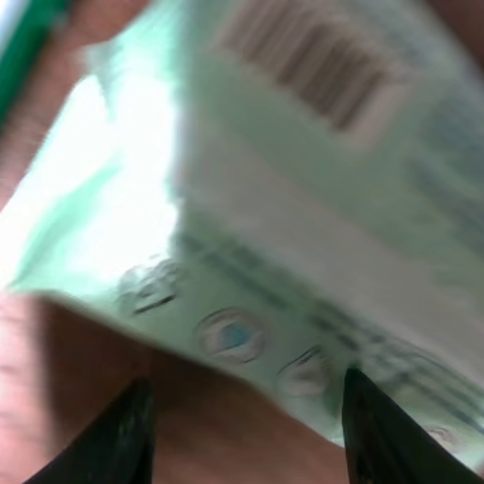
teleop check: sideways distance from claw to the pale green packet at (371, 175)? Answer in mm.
Roughly 30 millimetres to the right for the pale green packet at (371, 175).

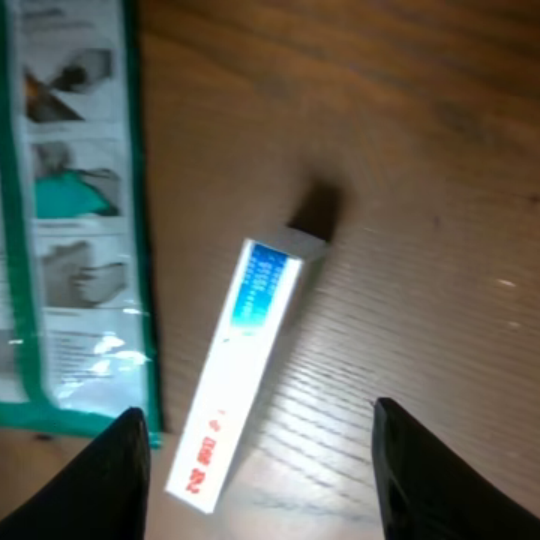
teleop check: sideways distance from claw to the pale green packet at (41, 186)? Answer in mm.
Roughly 108 millimetres to the left for the pale green packet at (41, 186).

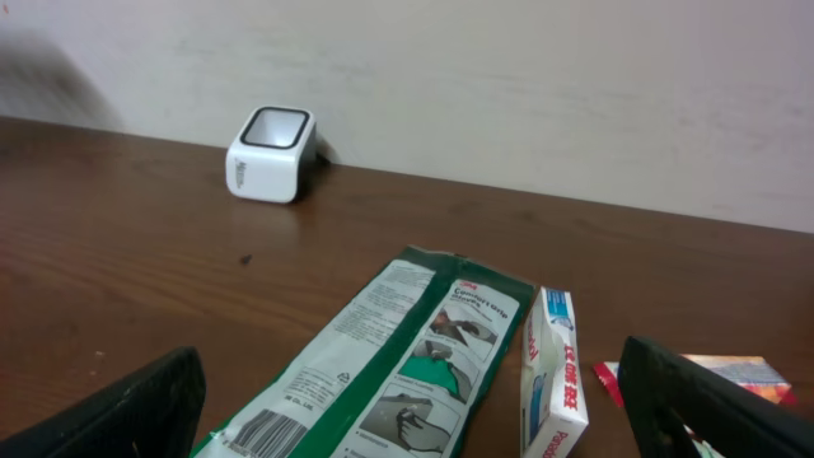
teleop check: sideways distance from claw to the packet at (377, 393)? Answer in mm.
Roughly 18 millimetres to the left for the packet at (377, 393).

